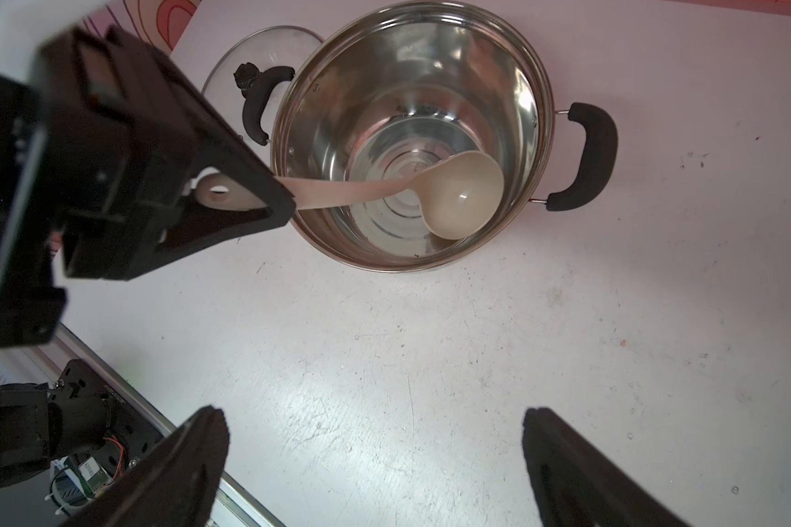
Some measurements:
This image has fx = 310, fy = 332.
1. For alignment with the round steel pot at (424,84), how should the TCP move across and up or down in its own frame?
It's 5.0 centimeters to the right and 8.8 centimeters up in the gripper's frame.
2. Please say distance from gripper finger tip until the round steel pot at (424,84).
Around 36.9 centimeters, I'd say.
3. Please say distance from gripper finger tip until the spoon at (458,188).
Around 27.2 centimeters, I'd say.
